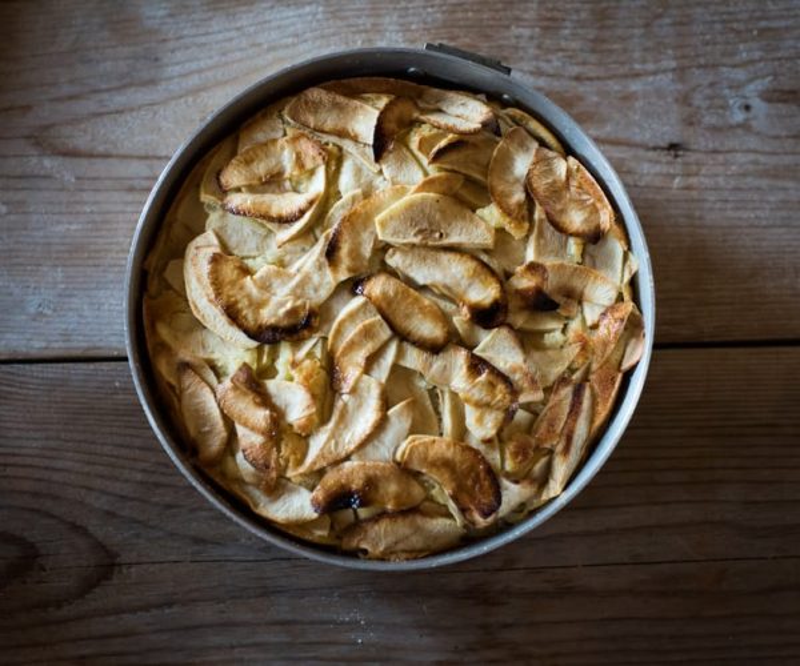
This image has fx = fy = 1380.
Input: From the camera, how far is the metal cake pan? Roughly is fine.
Output: 67 cm.
Input: Depth of the caramelized apple slice at <367, 488> from the viewer? Roughly is fine.
Output: 63 cm.
Input: quick check: pixel <223, 408> or pixel <687, 438> closer to cam?
Output: Pixel <223, 408>.
